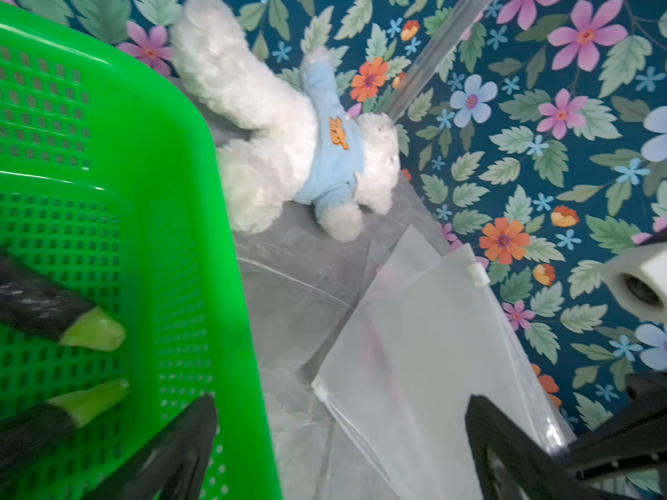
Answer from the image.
If you stood where the camera is, facing the same way, which way, left or right, would you turn your head to look straight at the green perforated plastic basket seen at (91, 188)?
Answer: left
If the robot must leave behind whichever item appears nearer the bottom of the photo, which of the eggplant seen at (22, 290) or the white plush bear seen at (317, 157) does it take?
Answer: the white plush bear
With the camera's rightward direction counted as positive, is the sideways correction the gripper needs to line up with the eggplant seen at (22, 290) negative or positive?
Answer: negative
To pan the camera from the eggplant seen at (22, 290) toward the white plush bear seen at (317, 157), which way should it not turn, left or right?
Answer: left
With +z pointing forward from the camera, does the white plush bear seen at (317, 157) have the lesser z coordinate compared with the eggplant seen at (22, 290)?
Answer: no
If the items were numbered upward starting from the bottom of the picture, which of the white plush bear seen at (317, 157) or the eggplant seen at (22, 290) gets the larger number?
Answer: the white plush bear
